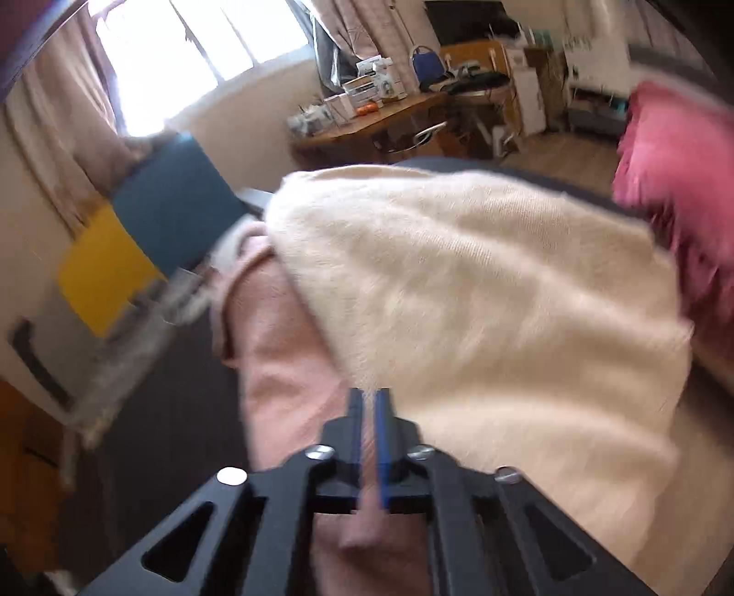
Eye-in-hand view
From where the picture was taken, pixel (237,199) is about 0.822 m away.
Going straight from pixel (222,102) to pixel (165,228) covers 0.601 m.
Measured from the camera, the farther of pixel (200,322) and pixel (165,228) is pixel (165,228).
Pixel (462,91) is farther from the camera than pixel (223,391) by 0.540 m.
